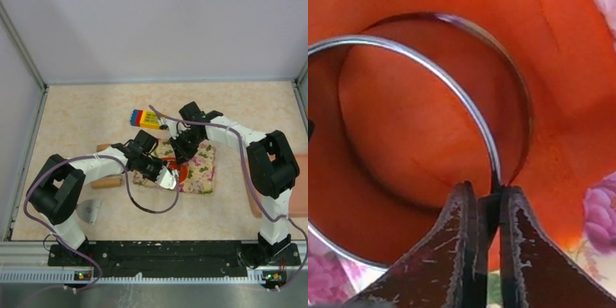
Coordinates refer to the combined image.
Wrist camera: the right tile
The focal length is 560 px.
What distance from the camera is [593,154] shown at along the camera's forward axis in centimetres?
16.1

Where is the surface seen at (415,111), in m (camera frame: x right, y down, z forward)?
(-0.014, -0.014, 0.178)

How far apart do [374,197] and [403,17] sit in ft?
0.205

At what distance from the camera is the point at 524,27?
15.3 centimetres

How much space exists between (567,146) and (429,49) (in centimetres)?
4.9

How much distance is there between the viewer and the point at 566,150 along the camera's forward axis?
16.4 centimetres

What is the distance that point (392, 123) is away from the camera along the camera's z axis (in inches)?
7.21

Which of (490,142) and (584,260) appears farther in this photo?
(584,260)

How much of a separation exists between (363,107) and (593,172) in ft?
0.251

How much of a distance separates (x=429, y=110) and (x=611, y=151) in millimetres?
57

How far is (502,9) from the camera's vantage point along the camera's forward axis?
0.154 m

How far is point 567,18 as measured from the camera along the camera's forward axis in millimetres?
147

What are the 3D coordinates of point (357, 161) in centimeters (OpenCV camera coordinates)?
(-3.5, 0.2, 19.4)

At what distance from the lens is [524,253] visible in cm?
9.7

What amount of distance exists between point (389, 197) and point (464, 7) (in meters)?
0.072

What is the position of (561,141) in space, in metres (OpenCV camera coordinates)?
(0.029, -0.004, 0.163)

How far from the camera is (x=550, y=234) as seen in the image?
0.585ft

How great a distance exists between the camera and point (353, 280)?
22.9 centimetres

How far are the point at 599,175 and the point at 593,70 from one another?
0.109ft
